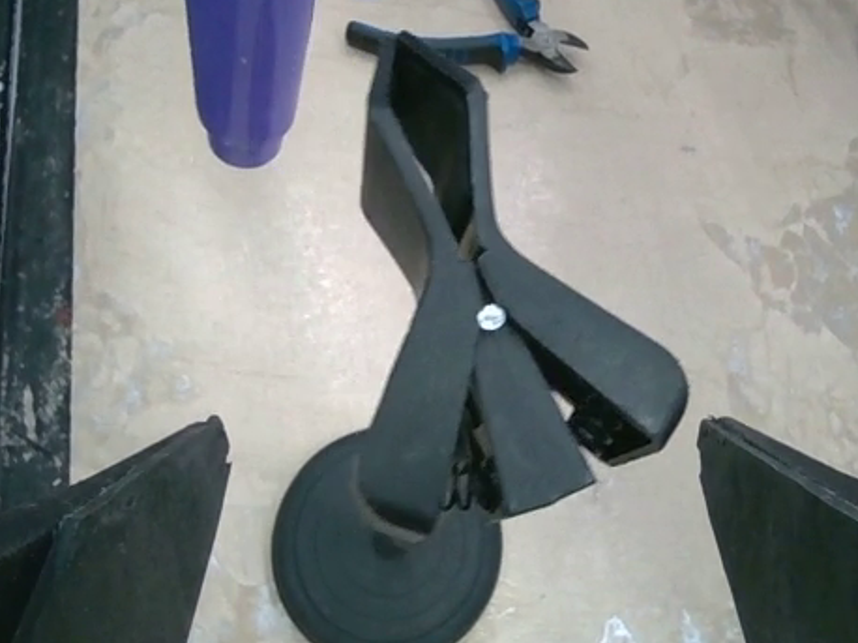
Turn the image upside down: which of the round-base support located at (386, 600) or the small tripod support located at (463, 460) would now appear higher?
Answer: the round-base support
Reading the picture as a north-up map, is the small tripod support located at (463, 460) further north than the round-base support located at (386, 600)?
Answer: yes
